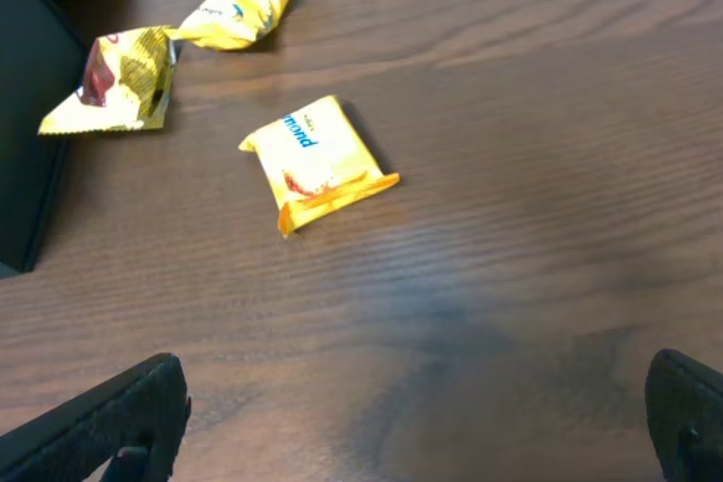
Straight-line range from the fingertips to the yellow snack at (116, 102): 249 millimetres.
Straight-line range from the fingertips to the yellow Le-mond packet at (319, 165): 153 millimetres.
